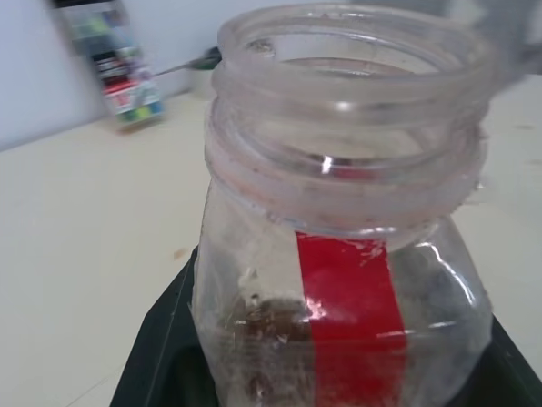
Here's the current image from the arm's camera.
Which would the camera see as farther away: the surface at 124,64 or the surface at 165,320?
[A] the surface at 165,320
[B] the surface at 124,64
B
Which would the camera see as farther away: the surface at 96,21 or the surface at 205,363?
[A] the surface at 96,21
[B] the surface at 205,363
A
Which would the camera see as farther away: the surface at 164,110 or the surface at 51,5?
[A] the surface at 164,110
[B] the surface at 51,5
A
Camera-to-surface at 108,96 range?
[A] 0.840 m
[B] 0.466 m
B
